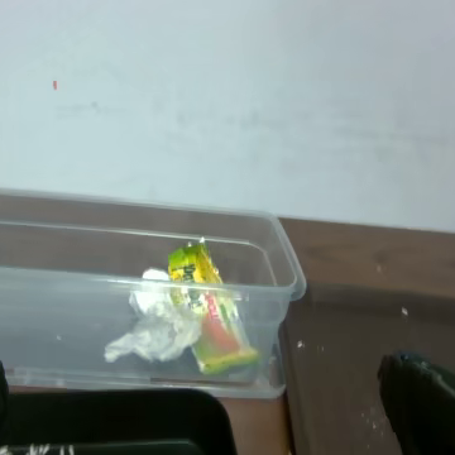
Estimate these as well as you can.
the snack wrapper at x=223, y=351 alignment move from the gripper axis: 0.025 m to the right; 0.149 m down
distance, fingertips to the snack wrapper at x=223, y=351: 0.227 m
